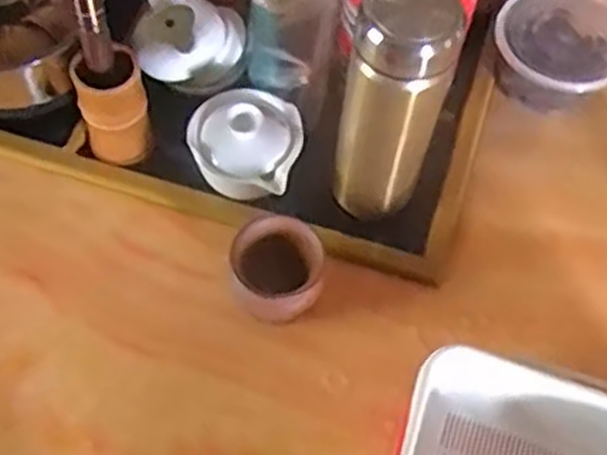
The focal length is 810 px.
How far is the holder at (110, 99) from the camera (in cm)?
62.1
